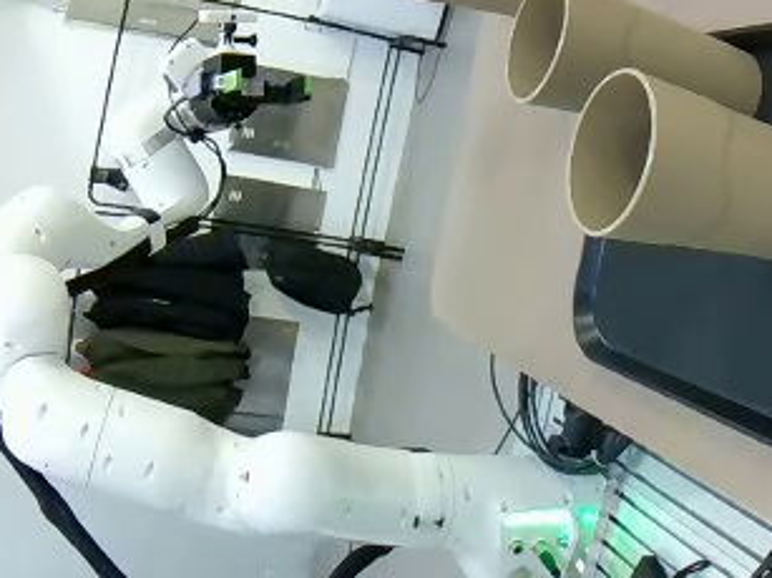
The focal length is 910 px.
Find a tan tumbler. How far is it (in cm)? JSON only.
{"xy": [670, 167], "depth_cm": 41.3}
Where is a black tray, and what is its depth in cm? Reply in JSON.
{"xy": [753, 343], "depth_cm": 57.4}
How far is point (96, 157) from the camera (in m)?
3.867
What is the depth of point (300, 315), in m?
4.252
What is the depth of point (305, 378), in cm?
431.9
